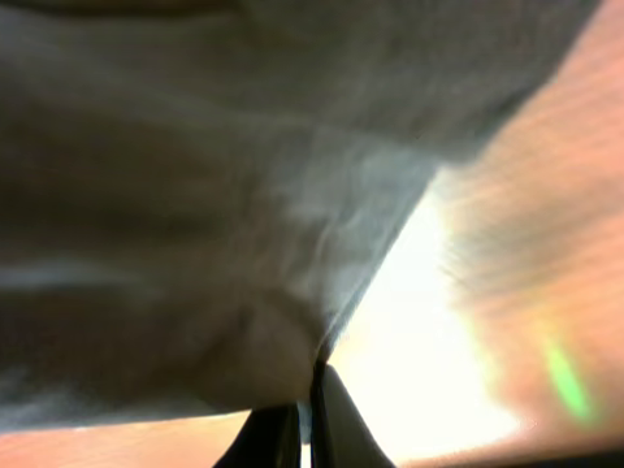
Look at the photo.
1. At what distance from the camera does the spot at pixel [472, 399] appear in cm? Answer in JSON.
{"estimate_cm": 15.3}
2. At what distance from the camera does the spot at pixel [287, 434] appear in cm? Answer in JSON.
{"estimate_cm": 6.5}
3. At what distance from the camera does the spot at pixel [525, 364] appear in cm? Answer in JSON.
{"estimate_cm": 13.1}
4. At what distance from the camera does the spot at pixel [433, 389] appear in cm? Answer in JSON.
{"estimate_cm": 14.3}
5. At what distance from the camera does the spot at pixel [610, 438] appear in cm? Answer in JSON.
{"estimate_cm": 19.4}
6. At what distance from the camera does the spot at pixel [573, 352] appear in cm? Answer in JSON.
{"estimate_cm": 12.8}
